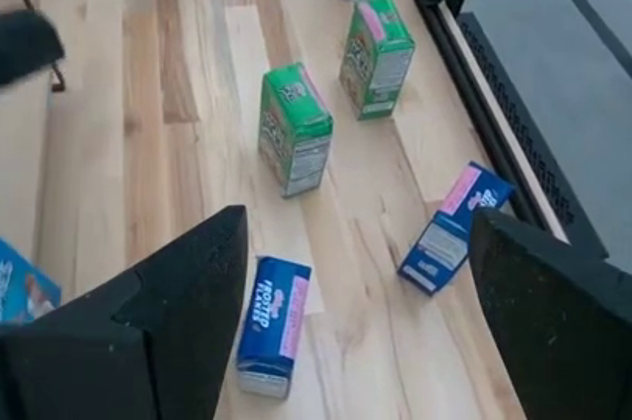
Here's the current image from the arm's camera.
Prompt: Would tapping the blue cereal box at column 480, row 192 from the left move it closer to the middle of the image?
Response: No.

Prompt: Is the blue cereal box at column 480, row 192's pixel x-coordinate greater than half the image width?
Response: Yes.

